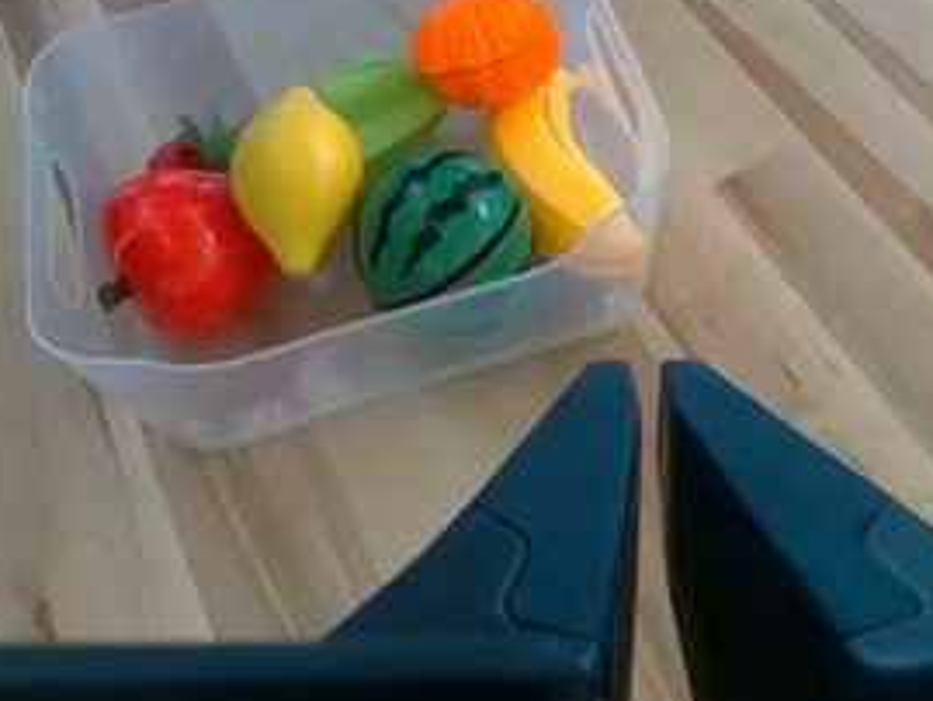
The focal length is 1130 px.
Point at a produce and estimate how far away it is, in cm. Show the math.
Pixel: (296, 161)
Edge pixels: (246, 218), (357, 140)
Size in pixels = √((357 − 246)² + (218 − 140)²) = 136 px
Actual size ≈ 4.5 cm
Depth = focal length × actual size / size in pixels = 1130 × 4.5 / 136 = 37.4 cm
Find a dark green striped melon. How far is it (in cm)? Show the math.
Pixel: (442, 234)
Edge pixels: (356, 244), (523, 198)
Size in pixels = √((523 − 356)² + (244 − 198)²) = 173 px
Actual size ≈ 5.7 cm
Depth = focal length × actual size / size in pixels = 1130 × 5.7 / 173 = 37.2 cm
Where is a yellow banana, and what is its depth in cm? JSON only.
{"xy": [574, 199], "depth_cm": 38.6}
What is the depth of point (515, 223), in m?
0.374
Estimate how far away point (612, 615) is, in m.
0.064
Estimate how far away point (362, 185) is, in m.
0.389
